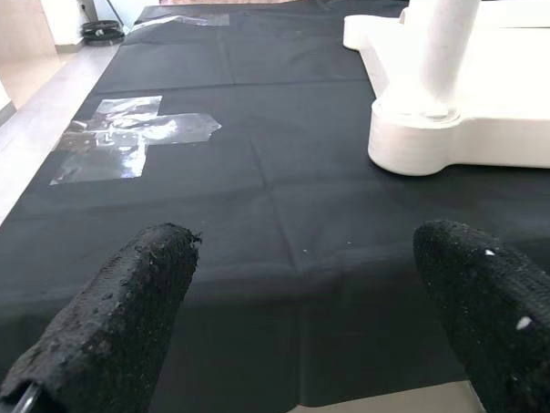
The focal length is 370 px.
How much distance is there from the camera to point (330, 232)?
19.0 centimetres

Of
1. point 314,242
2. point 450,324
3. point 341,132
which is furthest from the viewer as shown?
point 341,132

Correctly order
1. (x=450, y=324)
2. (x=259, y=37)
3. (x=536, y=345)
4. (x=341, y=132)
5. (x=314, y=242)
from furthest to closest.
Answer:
(x=259, y=37)
(x=341, y=132)
(x=314, y=242)
(x=450, y=324)
(x=536, y=345)

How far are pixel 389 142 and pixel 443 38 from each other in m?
0.06

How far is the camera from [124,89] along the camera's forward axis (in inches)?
13.54

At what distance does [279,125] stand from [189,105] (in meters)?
0.09

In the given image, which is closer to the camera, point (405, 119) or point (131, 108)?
point (405, 119)

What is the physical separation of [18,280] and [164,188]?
86 mm

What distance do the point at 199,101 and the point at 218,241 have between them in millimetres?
185

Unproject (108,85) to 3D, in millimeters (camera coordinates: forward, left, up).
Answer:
(354, 161, 117)

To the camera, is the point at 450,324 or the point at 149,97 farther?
the point at 149,97

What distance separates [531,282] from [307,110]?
268 mm

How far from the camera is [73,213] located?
0.20m

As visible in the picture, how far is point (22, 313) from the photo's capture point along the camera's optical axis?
0.488 feet

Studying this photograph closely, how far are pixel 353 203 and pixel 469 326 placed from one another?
0.13 metres

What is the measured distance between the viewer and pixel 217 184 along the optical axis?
0.22 meters

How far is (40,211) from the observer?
19.6cm

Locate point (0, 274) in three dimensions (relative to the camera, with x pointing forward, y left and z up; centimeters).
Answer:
(16.1, 12.1, -3.0)

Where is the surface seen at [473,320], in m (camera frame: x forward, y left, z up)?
(0.075, -0.040, -0.023)

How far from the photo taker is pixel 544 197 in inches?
8.45

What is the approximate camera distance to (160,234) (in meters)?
0.09

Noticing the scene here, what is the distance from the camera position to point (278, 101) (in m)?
0.33

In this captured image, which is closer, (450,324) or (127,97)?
(450,324)
